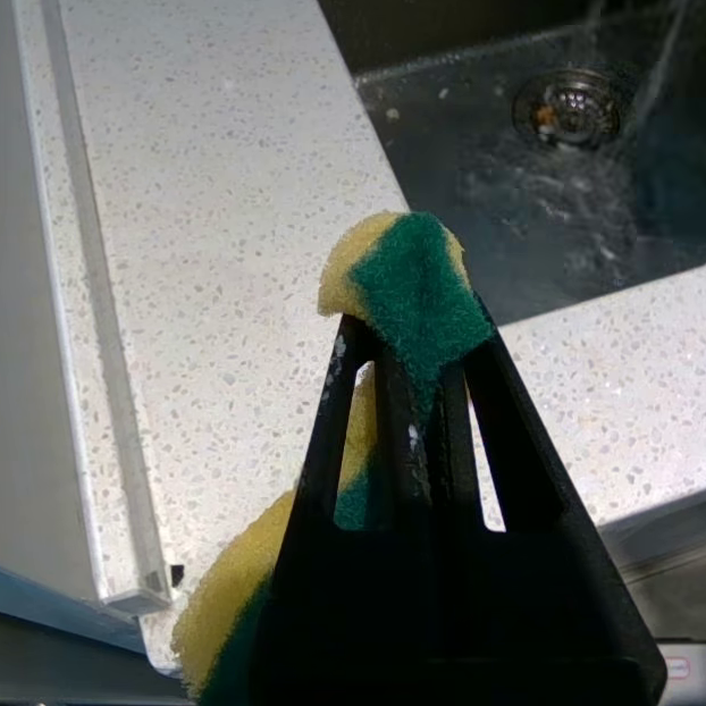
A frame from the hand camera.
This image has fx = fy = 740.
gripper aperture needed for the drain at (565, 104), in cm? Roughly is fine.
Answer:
It's about 10 centimetres across.
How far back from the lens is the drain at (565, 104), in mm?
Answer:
692 millimetres from the camera.
